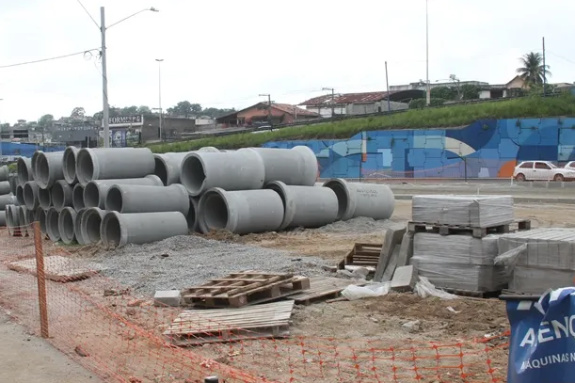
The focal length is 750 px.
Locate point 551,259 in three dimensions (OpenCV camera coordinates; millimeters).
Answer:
(3578, 931, 10456)

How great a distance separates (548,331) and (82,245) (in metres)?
17.0

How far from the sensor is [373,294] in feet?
38.2

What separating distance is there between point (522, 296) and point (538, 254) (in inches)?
291

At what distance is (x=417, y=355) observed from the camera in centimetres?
862

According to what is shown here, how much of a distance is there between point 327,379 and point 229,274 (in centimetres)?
537

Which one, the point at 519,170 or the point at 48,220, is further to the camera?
the point at 519,170

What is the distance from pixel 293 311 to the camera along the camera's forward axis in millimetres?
10838

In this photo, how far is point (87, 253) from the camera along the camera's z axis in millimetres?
18007

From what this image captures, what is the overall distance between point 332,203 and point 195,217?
425cm

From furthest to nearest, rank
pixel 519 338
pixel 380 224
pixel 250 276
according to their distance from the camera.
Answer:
1. pixel 380 224
2. pixel 250 276
3. pixel 519 338

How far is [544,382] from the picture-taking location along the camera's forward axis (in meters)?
3.46

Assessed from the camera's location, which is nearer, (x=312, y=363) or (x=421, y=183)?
(x=312, y=363)

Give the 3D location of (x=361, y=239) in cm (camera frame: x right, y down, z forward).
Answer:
(195, 128, 1990)

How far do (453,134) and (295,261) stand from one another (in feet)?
141

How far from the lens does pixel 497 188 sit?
1552 inches

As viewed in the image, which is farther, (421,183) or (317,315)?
(421,183)

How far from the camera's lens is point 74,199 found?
20062 mm

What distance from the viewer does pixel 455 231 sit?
11756 millimetres

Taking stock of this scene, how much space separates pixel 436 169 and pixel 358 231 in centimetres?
3457

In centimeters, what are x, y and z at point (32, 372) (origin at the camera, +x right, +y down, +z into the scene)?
(-301, 213, 851)

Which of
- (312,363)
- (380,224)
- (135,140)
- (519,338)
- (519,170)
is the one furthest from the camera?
(135,140)

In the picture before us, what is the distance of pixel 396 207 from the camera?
30711mm
